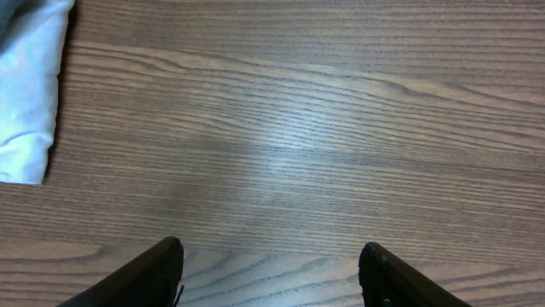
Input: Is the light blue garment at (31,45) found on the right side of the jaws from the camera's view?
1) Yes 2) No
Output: 2
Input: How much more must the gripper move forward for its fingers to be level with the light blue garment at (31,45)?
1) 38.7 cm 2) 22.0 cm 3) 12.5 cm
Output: 3
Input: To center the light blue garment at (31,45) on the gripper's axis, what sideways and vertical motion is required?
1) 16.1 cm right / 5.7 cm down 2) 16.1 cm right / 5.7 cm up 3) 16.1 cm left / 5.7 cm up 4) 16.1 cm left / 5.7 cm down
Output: 3
